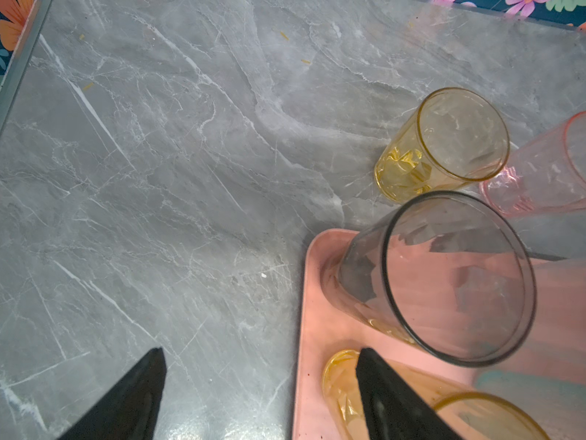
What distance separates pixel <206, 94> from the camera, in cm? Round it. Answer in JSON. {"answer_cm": 29}
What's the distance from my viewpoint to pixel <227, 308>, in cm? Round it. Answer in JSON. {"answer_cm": 24}
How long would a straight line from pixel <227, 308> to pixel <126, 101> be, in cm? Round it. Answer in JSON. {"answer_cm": 25}
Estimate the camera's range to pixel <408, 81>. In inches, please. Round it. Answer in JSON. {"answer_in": 14}
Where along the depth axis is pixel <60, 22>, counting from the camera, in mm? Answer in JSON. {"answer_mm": 275}
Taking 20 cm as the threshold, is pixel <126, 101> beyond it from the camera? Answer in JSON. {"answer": true}
